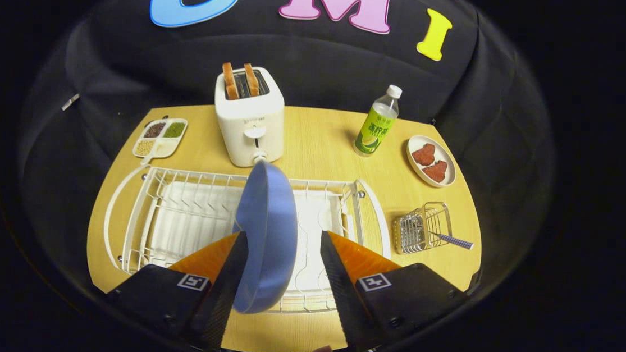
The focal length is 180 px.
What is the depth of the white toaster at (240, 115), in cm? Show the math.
Actual size ~ 11.7 cm
Opposite edges: (216, 115), (284, 115)
Size in pixels = 284 - 216 = 68 px
Distance = focal length * actual size / size in pixels = 180 * 11.7 / 68 = 31.0 cm
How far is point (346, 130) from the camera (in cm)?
51.8
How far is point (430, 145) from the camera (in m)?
0.48
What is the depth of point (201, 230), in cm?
28.9
